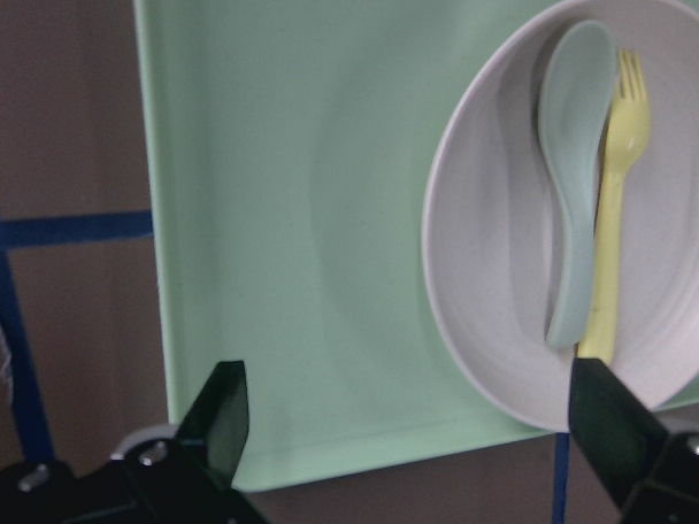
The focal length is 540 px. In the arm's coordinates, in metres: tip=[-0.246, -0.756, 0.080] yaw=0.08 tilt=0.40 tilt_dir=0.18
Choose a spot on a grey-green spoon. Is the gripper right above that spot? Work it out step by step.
Grey-green spoon: at (582, 67)
Where the gripper would land: (336, 315)
Gap right in the picture ≈ 0.116 m
Gap up in the picture ≈ 0.103 m
Picture right, in the arm's axes = (cos(yaw), sin(yaw)) = (cos(0.08), sin(0.08)) = (0.997, 0.080)
Picture up, in the arm's axes = (-sin(yaw), cos(yaw)) = (-0.080, 0.997)
Move = gap right × picture right + gap up × picture up = 0.116 × (0.997, 0.080) + 0.103 × (-0.080, 0.997) = (0.107, 0.112) m
Goal = tip + move = (-0.246, -0.756) + (0.107, 0.112) = (-0.139, -0.644) m
Length of the move = √(0.107² + 0.112²) = 0.155 m
Lined up (within 0.02 m)? 0.155 ≥ 0.02, so no
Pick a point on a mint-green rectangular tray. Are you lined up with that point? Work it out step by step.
Mint-green rectangular tray: at (304, 92)
Where the gripper would land: (336, 315)
Gap right in the picture ≈ -0.011 m
Gap up in the picture ≈ 0.088 m
Picture right, in the arm's axes = (cos(yaw), sin(yaw)) = (cos(0.08), sin(0.08)) = (0.997, 0.080)
Picture up, in the arm's axes = (-sin(yaw), cos(yaw)) = (-0.080, 0.997)
Move = gap right × picture right + gap up × picture up = -0.011 × (0.997, 0.080) + 0.088 × (-0.080, 0.997) = (-0.018, 0.087) m
Goal = tip + move = (-0.246, -0.756) + (-0.018, 0.087) = (-0.264, -0.669) m
Length of the move = √((-0.018)² + 0.087²) = 0.089 m
Lined up (within 0.02 m)? 0.089 ≥ 0.02, so no
